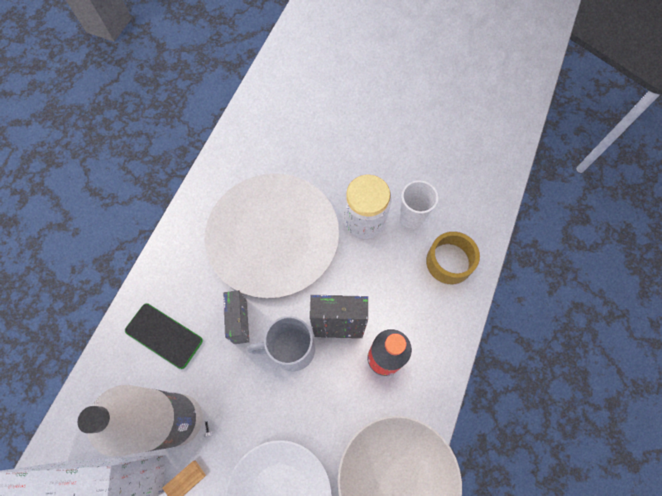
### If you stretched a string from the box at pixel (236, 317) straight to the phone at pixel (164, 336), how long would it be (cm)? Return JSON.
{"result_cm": 16}

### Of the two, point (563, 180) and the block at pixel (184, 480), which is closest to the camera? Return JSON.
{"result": "block at pixel (184, 480)"}

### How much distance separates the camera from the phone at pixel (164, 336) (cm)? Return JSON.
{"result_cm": 86}

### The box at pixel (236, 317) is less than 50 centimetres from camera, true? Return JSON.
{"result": false}

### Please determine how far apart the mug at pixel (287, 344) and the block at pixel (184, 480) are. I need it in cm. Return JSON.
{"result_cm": 28}

